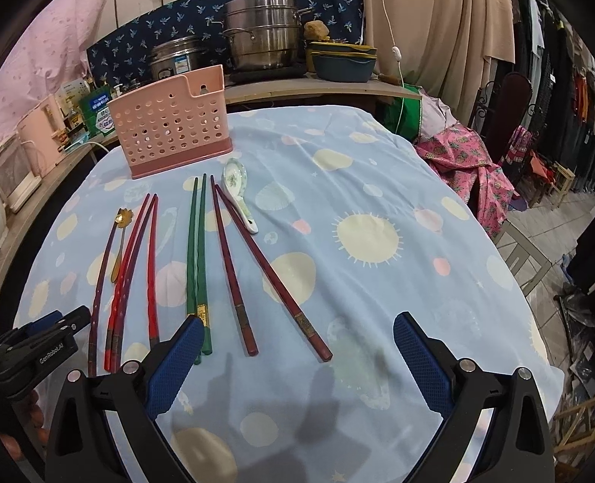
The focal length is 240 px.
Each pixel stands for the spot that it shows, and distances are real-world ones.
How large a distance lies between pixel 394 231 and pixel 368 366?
13.4 cm

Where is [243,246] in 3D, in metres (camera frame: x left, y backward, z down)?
(0.050, -0.214, 0.004)

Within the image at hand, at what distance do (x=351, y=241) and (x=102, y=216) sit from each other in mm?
343

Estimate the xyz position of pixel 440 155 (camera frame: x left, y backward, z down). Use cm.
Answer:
(-52.8, -72.2, -32.7)

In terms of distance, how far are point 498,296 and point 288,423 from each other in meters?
0.217

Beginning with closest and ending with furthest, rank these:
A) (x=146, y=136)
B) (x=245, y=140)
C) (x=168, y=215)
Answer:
(x=168, y=215) < (x=146, y=136) < (x=245, y=140)

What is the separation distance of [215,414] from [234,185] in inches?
9.48

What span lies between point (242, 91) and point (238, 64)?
22.2 cm

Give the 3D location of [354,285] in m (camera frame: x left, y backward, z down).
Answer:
(-0.045, -0.183, 0.035)

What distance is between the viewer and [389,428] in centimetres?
10.8

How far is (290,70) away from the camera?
680 mm

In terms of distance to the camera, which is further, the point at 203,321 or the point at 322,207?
the point at 322,207

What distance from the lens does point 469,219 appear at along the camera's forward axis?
0.777 ft

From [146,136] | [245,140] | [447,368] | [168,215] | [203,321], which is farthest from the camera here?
[245,140]

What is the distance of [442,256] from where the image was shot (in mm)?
197

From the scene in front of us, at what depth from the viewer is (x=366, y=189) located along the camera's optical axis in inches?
10.30

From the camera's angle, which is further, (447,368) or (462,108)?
(462,108)

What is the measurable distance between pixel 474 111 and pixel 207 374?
1.300m

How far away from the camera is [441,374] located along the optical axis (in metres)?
0.061

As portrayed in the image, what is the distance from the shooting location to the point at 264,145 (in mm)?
351

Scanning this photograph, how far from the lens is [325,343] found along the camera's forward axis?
15.3 cm

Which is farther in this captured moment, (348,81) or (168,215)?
(348,81)

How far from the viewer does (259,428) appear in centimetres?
11.3
